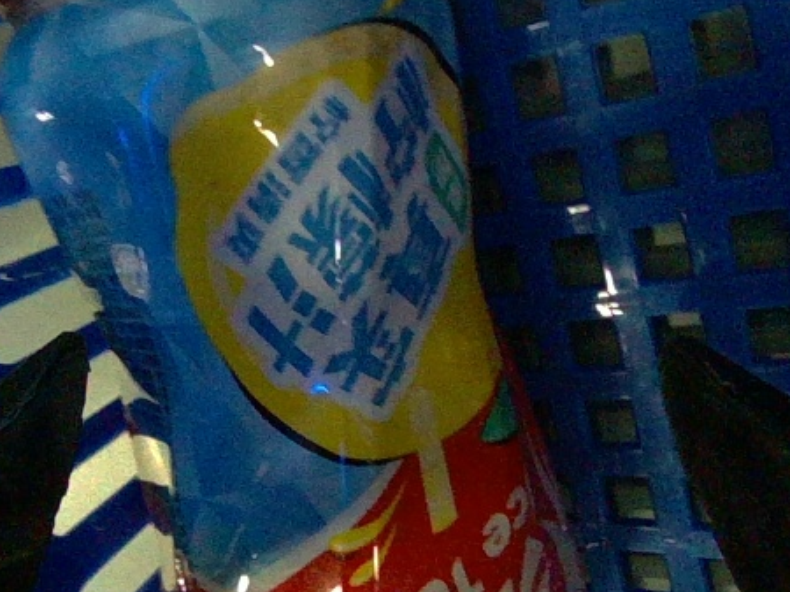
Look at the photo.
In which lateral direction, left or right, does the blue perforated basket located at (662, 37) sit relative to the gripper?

Right

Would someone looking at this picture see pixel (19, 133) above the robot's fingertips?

Yes

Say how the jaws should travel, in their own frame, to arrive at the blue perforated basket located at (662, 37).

1.9 inches to the right, 1.5 inches up and 1.3 inches forward

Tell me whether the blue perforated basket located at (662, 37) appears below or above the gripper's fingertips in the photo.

Above

